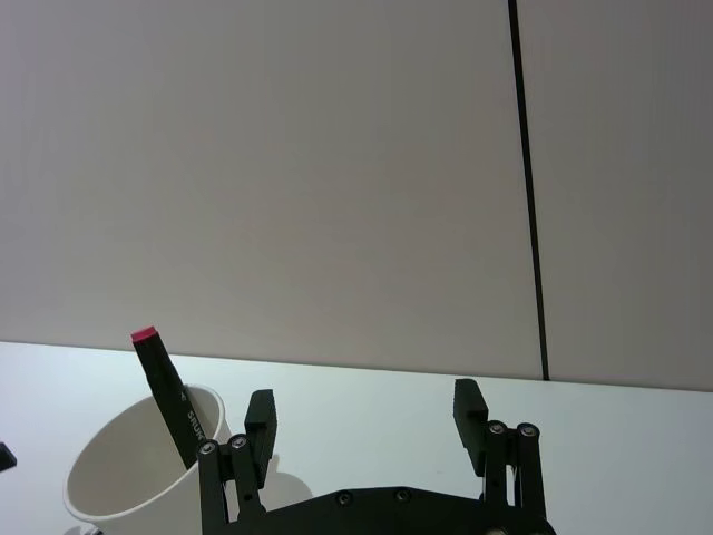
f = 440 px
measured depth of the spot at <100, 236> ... 470 mm
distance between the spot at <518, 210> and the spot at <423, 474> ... 194 mm
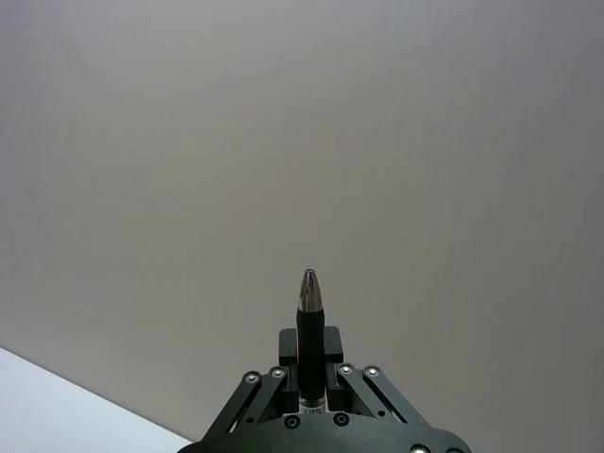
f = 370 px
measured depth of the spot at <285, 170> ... 371 mm
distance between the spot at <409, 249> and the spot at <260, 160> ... 172 mm
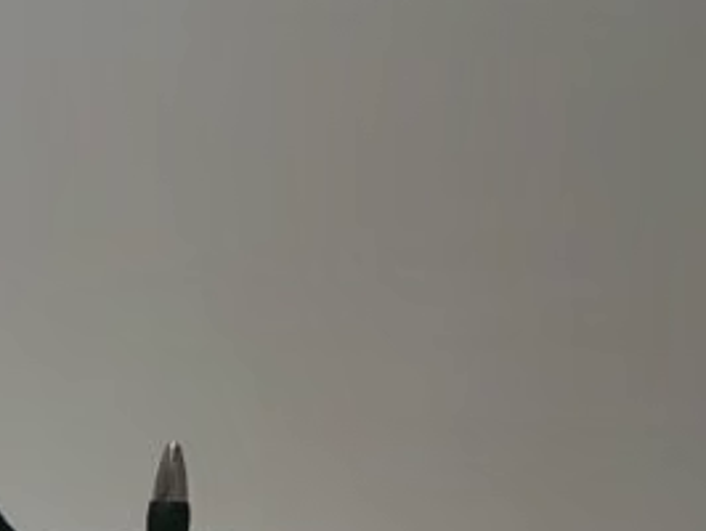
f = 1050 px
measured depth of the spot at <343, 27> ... 380 mm
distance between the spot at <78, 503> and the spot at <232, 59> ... 218 mm
